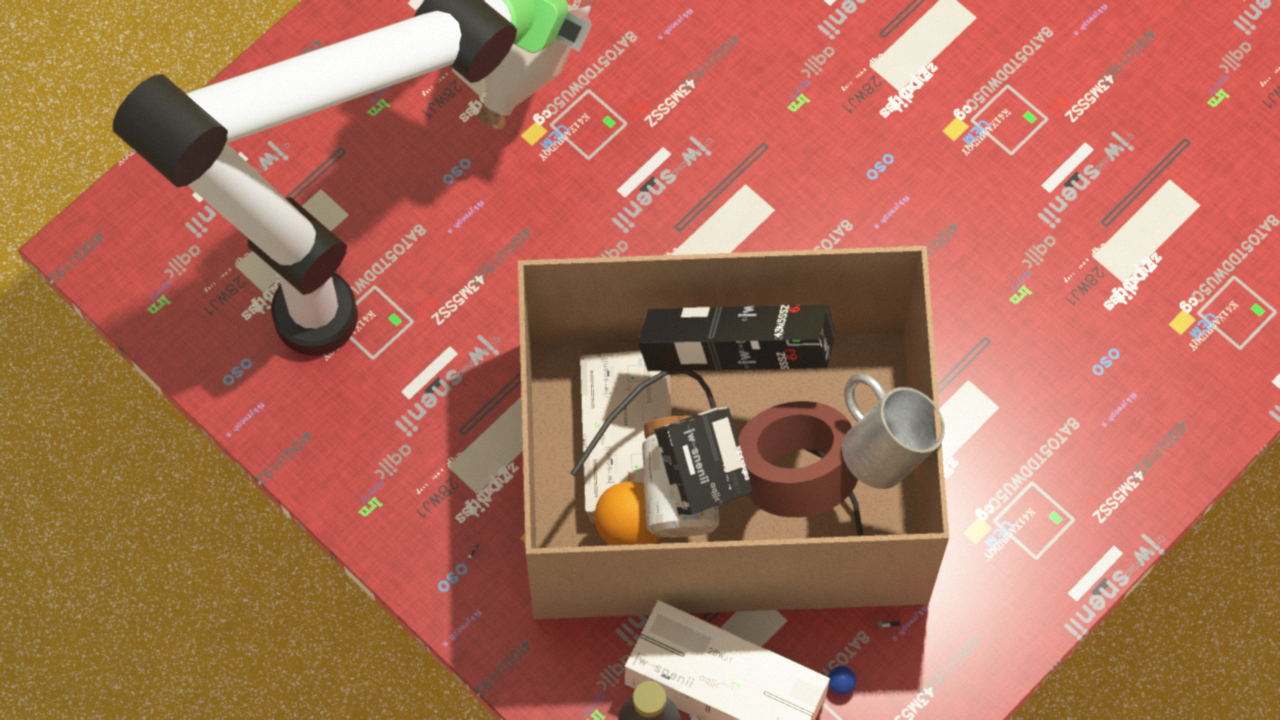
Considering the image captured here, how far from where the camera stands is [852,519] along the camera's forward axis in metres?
3.119

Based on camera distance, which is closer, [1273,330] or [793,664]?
[793,664]

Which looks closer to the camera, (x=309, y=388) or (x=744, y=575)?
(x=744, y=575)

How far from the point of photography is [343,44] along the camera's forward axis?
2.719m

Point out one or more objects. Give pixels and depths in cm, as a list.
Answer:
- mug (889,433): 289.0 cm

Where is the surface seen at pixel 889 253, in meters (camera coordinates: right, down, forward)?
(0.244, -0.104, 2.994)

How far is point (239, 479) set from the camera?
3.980m

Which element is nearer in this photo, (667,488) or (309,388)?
(667,488)

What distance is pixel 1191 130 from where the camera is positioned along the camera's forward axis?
3.280 m

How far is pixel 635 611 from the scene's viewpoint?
3.073 m

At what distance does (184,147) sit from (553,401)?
0.697 metres

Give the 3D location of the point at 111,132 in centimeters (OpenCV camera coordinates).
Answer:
(-71.9, -31.0, 415.9)

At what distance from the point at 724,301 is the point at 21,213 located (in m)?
1.380

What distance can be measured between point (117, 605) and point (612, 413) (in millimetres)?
1152

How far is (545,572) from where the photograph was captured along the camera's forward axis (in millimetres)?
2937

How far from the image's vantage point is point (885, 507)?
10.250ft

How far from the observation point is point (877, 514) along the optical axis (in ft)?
10.241

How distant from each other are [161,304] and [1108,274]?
39.22 inches
